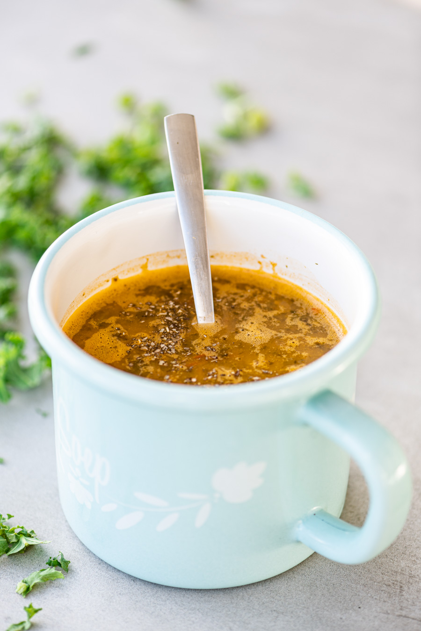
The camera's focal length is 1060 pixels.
Please determine how far apart the metal spoon at <191, 207> and the light blue enamel mug at <221, 436> are. Report lengths in inches. A rough figure will do. Write numbers in words.
Answer:
Four inches.
Tell me how wide the light blue enamel mug at <221, 436> is. Report lengths in inches. A rough figure will do. Write numbers in words.
Answer:
Four inches.
Quick one: depth of the light blue enamel mug at <221, 436>? Report lengths in inches. A rough figure will do. Write numbers in words.
Answer:
Eleven inches.
What's the camera depth reading for the metal spoon at <191, 207>? Report lengths in inches. A rough figure will do. Write numbers in words.
Answer:
Fourteen inches.
